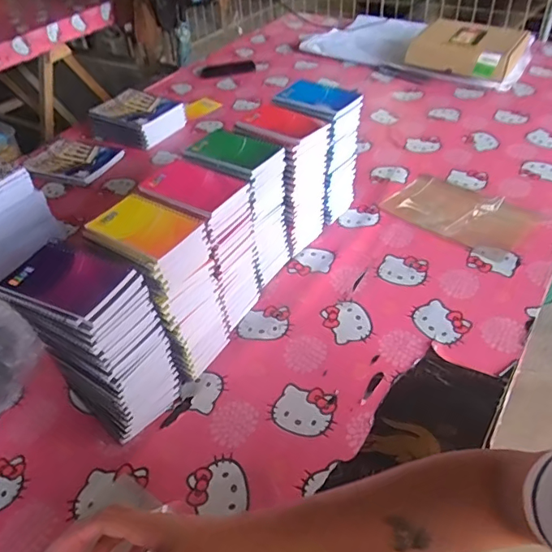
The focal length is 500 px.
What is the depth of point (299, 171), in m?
0.798
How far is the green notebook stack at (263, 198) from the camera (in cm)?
80.6
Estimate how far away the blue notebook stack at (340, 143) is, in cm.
91.8
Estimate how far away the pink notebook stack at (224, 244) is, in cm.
73.4
